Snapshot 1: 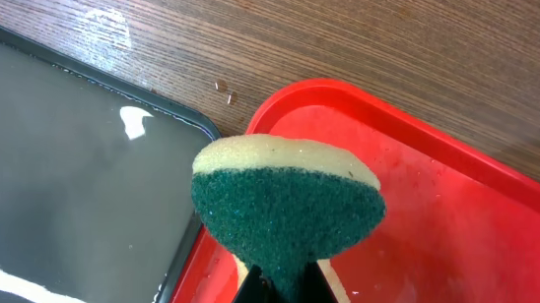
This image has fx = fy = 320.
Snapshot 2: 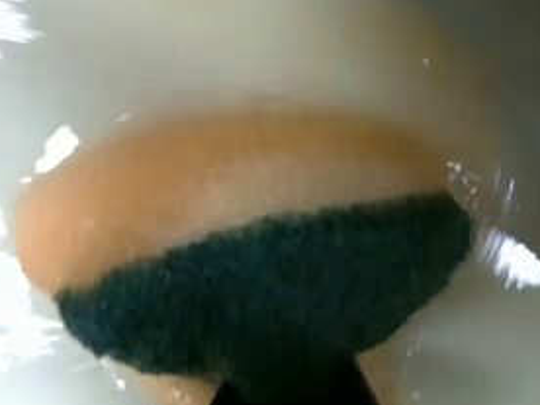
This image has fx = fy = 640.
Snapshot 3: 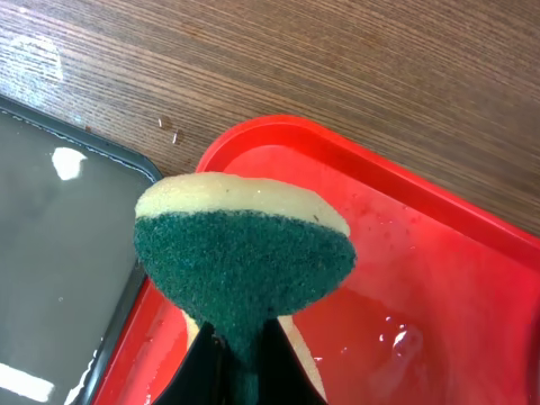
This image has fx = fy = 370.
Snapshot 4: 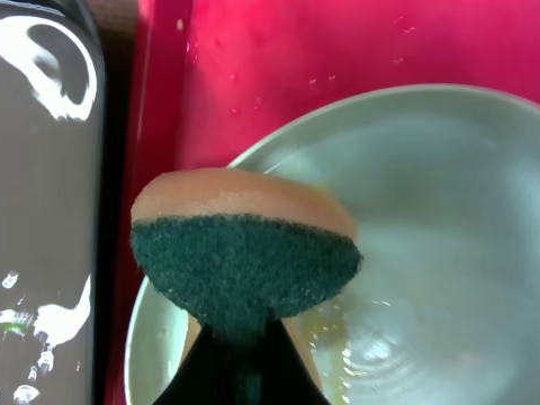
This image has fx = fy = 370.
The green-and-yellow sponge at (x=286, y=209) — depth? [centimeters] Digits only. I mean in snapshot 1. 8.2
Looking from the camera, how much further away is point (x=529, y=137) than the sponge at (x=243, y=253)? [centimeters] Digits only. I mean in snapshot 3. 16.7
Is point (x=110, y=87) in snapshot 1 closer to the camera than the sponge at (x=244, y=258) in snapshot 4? no
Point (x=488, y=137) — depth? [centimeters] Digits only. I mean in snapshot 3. 24.3
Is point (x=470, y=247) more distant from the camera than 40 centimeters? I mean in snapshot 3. no
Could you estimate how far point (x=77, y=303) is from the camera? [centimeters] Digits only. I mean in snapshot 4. 13.4
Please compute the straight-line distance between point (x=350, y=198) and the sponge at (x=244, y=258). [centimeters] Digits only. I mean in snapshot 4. 7.1
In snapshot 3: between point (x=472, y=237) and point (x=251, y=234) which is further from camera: point (x=472, y=237)
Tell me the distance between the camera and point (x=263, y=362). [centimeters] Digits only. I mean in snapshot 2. 8.7
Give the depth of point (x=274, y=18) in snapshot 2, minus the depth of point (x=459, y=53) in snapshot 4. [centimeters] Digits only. -5.6
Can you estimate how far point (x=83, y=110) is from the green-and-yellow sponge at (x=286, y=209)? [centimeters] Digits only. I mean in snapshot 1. 17.0
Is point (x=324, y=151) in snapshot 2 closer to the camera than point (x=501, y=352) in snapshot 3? yes
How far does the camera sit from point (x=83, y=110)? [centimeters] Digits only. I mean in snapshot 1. 19.9
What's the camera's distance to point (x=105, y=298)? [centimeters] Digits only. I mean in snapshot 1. 20.2
